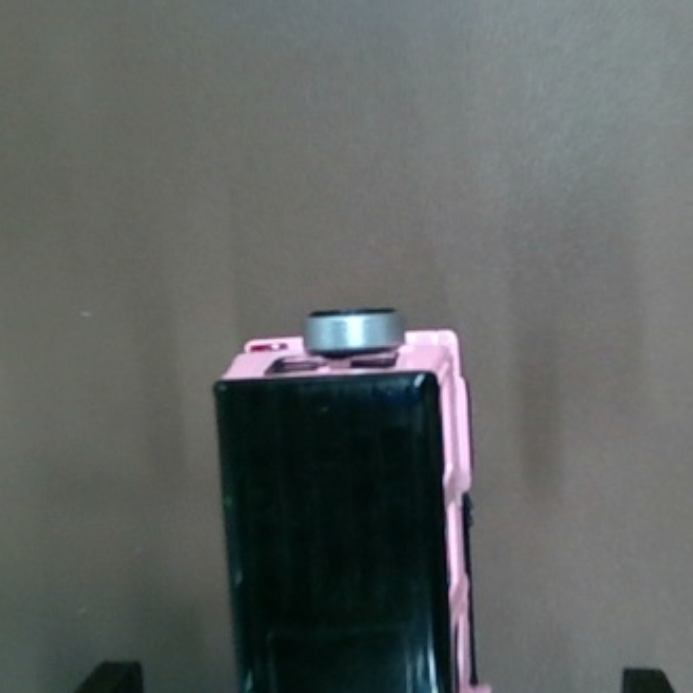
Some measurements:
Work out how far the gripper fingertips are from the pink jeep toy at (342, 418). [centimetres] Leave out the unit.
6
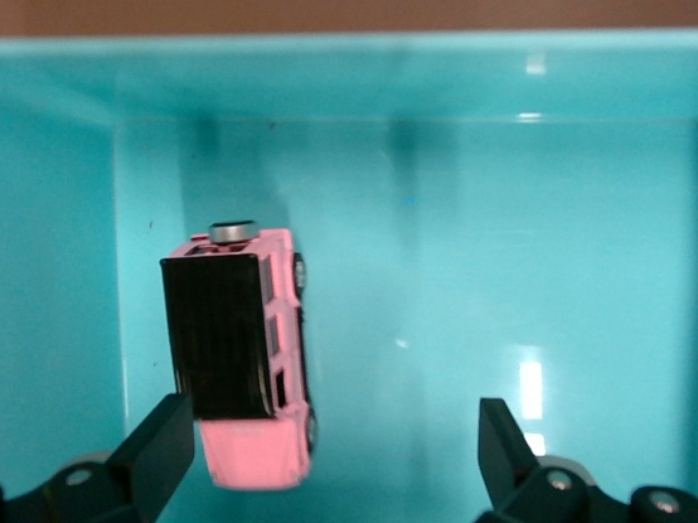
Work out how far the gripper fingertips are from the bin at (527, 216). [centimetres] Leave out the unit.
13
